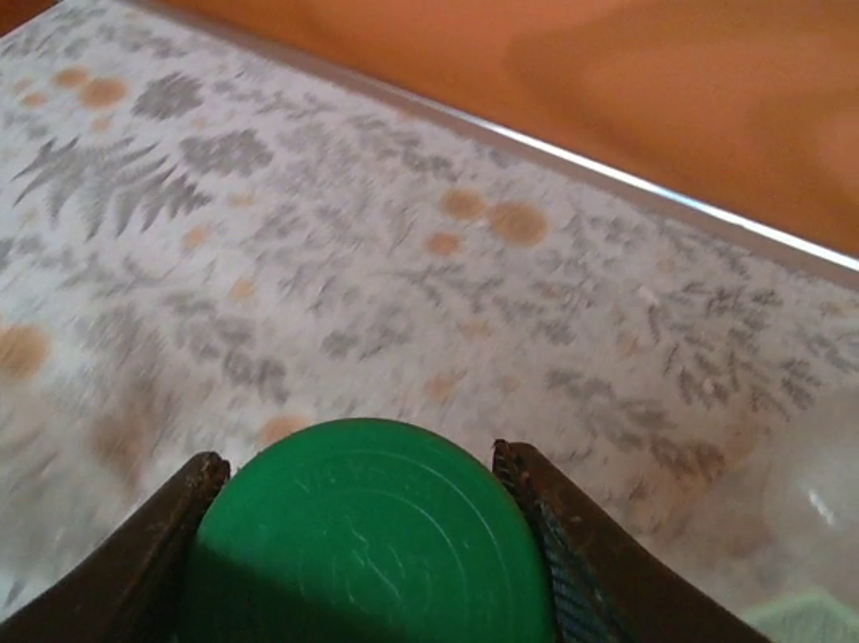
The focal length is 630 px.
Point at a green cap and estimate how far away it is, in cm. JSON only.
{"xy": [364, 536], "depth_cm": 7.2}
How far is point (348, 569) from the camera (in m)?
0.071
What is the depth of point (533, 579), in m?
0.070
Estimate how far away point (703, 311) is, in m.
0.377
